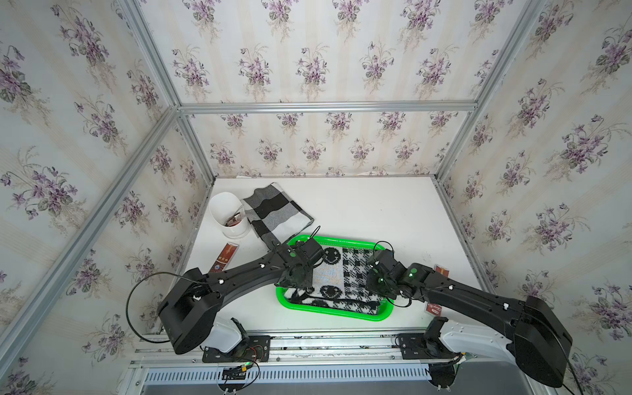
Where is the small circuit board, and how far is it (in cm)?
(232, 372), 72.0 cm
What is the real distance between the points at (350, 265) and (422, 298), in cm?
29.6
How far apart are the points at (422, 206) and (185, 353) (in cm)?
103.7
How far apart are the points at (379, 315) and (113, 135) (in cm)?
94.6
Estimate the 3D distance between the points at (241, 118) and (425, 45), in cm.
75.1
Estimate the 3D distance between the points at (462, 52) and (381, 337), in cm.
102.0
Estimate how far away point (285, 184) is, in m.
1.204
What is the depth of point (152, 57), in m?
0.805
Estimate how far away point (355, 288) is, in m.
0.801
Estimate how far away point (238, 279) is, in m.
0.483
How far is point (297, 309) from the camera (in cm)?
74.9
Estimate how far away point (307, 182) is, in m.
1.224
